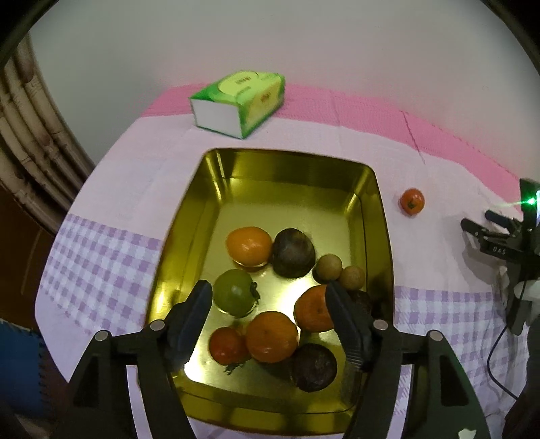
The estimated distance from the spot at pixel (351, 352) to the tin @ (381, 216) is 12.6 centimeters.
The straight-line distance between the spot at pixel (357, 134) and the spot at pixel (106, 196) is 40.0 centimeters.
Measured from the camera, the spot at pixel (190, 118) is 31.5 centimeters away.
